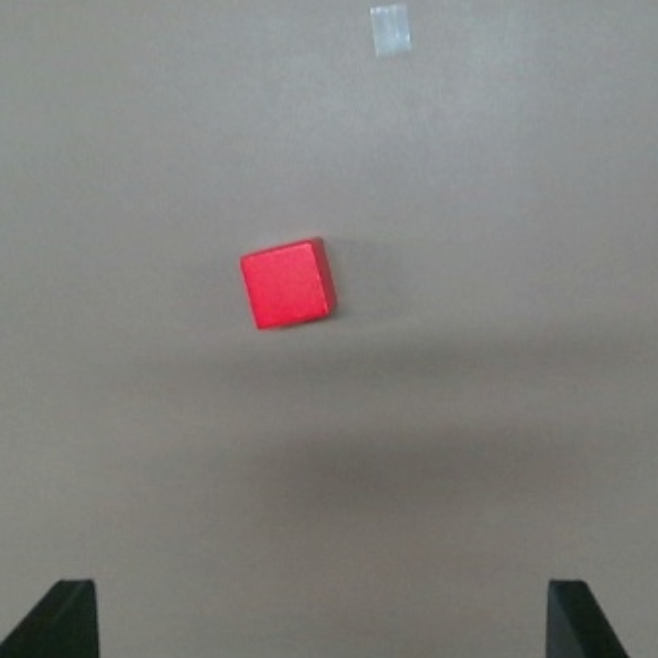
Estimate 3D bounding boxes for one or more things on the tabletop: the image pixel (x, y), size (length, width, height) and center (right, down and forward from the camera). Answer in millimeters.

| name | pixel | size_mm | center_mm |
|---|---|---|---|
| red cube | [290, 284] | [52, 50, 47] | [-24, -31, 509] |

